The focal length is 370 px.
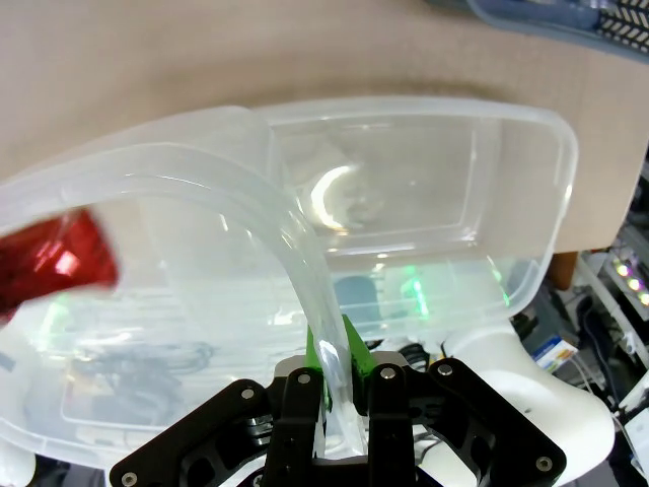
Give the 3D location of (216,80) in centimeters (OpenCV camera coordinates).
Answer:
(-9.6, -14.4, 28.0)

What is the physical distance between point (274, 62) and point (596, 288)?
166.4cm

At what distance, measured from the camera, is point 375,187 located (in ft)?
1.15

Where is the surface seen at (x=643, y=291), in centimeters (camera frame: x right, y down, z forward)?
(149.7, 19.5, 128.6)

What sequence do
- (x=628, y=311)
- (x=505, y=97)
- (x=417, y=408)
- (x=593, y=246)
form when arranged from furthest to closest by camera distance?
(x=628, y=311) > (x=593, y=246) > (x=505, y=97) > (x=417, y=408)

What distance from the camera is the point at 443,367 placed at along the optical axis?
0.11 metres

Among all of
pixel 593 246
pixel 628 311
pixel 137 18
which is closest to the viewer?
pixel 137 18

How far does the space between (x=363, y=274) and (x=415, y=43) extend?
23.6cm

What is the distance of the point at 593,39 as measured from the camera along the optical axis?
160 millimetres

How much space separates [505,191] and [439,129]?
4.06 inches

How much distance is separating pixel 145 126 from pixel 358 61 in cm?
19.8

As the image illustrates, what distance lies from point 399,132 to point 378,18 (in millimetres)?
104

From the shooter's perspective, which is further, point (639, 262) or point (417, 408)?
point (639, 262)

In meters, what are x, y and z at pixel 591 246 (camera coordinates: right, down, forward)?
(0.362, -0.006, 0.418)

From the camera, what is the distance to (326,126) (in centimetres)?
31.2

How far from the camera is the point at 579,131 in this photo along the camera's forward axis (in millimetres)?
319

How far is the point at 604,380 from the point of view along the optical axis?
137.3cm

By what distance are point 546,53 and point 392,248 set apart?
260 mm

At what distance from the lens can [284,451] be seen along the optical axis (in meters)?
0.08

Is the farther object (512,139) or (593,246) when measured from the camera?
(593,246)

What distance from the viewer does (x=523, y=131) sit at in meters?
0.31

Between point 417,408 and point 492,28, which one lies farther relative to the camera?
point 492,28

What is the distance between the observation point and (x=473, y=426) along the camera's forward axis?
8.7cm
